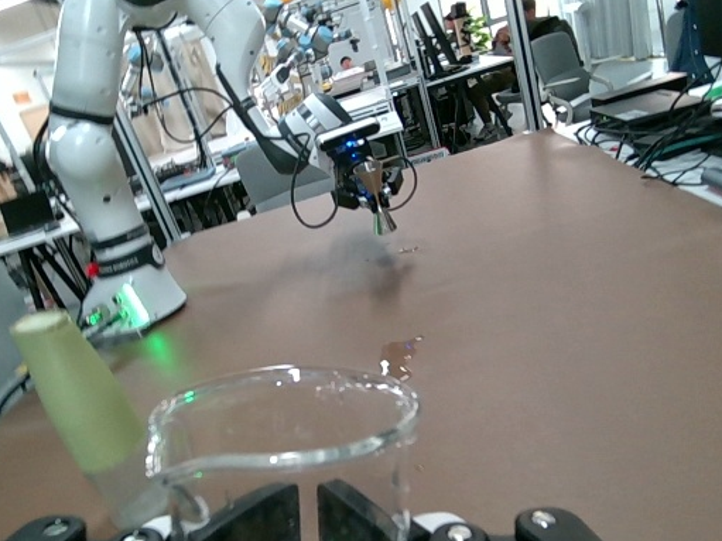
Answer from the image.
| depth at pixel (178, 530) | 99mm. |
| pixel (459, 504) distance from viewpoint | 461mm. |
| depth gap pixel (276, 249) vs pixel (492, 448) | 811mm. |
